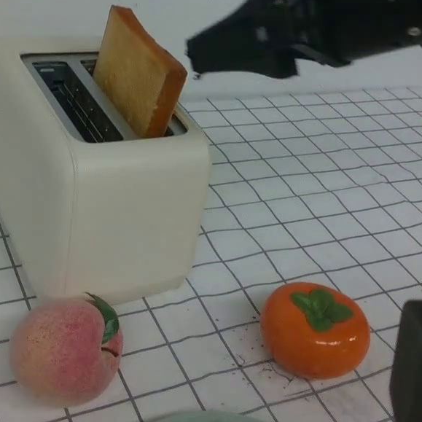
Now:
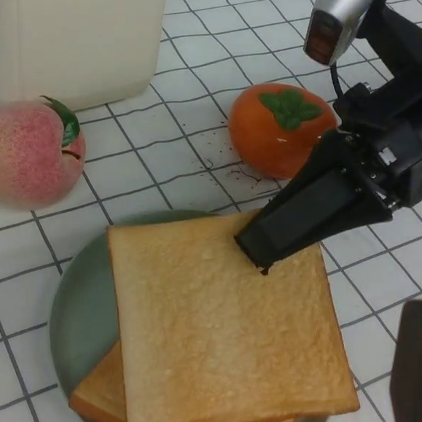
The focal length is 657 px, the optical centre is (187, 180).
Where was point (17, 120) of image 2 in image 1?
[62, 318]
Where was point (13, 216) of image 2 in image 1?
[47, 413]
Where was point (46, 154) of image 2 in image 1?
[86, 352]
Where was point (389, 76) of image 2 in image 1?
[416, 274]
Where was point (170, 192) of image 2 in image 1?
[202, 391]
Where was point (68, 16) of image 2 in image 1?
[115, 221]
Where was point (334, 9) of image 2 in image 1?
moved
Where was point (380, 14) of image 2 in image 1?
moved
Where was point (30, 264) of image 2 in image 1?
out of view
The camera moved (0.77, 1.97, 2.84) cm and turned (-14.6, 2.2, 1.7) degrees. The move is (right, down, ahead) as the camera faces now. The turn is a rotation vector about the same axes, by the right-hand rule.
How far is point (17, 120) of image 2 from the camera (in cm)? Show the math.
In image 1: (62, 318)
Lens distortion: small
Without the rotation = (62, 318) rotated by (14.6, -2.2, -1.7) degrees = (40, 153)
Disparity in y = 153 − 120 = 33 px
Pixels from centre = 153 − 180 = -27 px
Depth = (focal length × move down − pixels from centre × move ahead) ÷ disparity = (657 × 1.97 − (-27) × 2.84) ÷ 33 = (1294.29 − (-76.68)) ÷ 33 = 1370.97 ÷ 33 = 41.5 cm
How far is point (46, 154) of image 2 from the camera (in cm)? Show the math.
In image 1: (86, 352)
Lens distortion: small
Without the rotation = (86, 352) rotated by (14.6, -2.2, -1.7) degrees = (66, 185)
Disparity in y = 185 − 154 = 31 px
Pixels from centre = 185 − 180 = 5 px
Depth = (focal length × move down − pixels from centre × move ahead) ÷ disparity = (657 × 1.97 − 5 × 2.84) ÷ 31 = (1294.29 − 14.2) ÷ 31 = 1280.09 ÷ 31 = 41.3 cm
